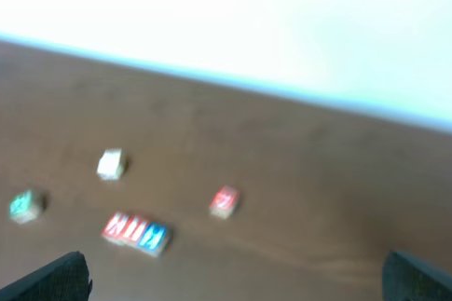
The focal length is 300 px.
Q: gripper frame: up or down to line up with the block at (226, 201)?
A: down
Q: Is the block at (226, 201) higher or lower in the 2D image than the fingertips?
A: higher
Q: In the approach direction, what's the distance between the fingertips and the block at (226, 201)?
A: 0.347 metres
